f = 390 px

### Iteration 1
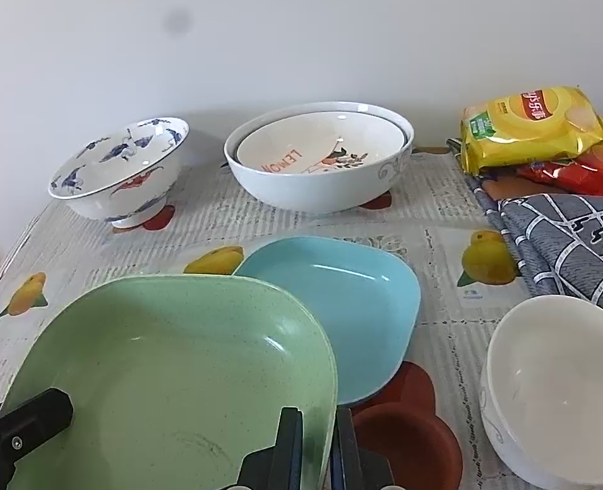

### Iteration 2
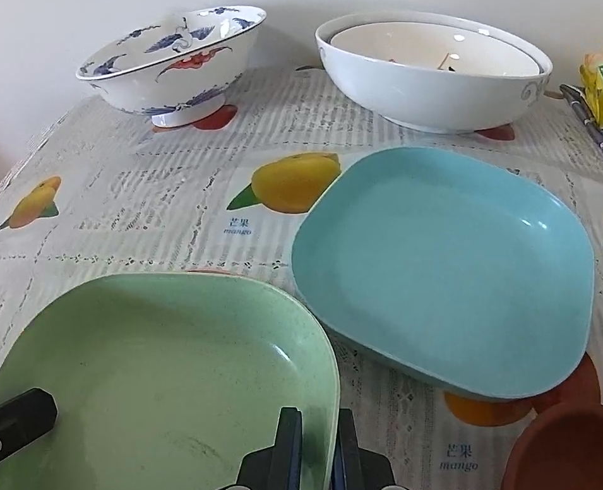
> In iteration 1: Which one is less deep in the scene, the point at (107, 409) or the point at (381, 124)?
The point at (107, 409).
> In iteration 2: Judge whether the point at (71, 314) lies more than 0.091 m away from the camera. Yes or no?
Yes.
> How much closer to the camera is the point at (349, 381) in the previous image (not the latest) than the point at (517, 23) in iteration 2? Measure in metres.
0.099 m.
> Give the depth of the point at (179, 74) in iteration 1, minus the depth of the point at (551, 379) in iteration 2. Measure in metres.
0.344 m.
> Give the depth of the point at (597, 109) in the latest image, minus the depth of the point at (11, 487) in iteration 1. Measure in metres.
0.171 m.
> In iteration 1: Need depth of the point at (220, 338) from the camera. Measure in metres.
Approximately 0.154 m.
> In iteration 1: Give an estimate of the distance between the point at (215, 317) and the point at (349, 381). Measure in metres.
Approximately 0.124 m.
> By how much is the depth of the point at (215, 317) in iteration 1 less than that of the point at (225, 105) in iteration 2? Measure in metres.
0.209 m.
